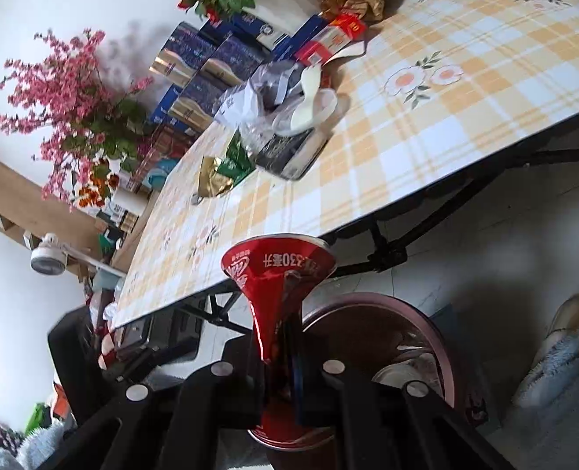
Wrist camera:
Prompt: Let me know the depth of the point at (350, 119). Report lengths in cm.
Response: 20.4cm

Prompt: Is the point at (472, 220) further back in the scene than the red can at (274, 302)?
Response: yes

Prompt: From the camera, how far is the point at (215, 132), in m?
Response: 0.586m

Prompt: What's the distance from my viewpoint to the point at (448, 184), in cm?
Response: 12.0cm

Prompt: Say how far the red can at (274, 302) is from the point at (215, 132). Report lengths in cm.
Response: 58.5cm

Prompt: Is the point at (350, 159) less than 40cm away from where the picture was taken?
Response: yes

